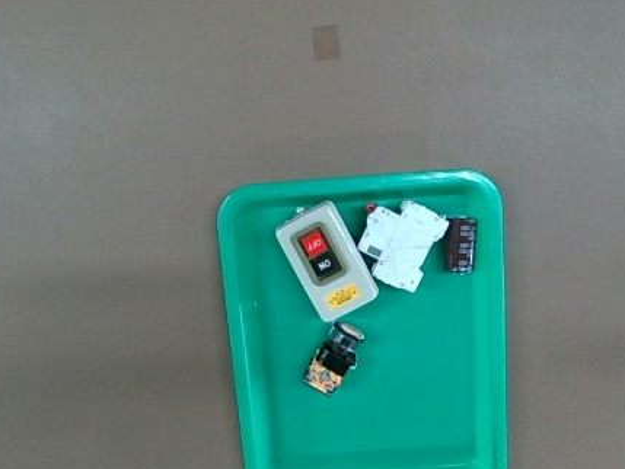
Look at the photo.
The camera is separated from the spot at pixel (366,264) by 537 millimetres.
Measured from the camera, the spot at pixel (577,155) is 536 millimetres away.
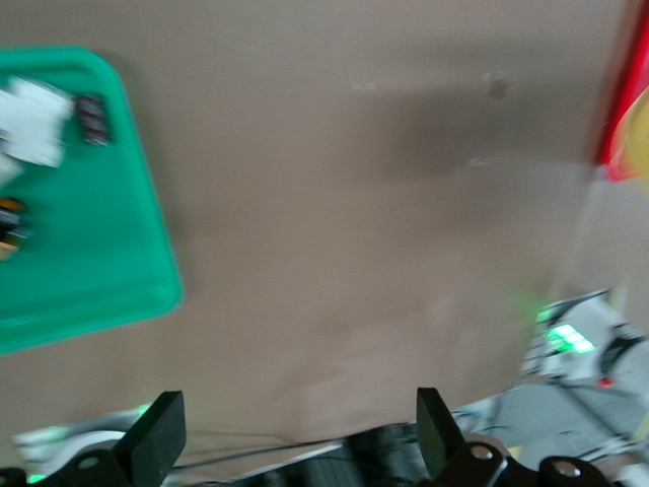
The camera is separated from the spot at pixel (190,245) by 547 millimetres.
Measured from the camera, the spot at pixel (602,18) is 615 millimetres away.
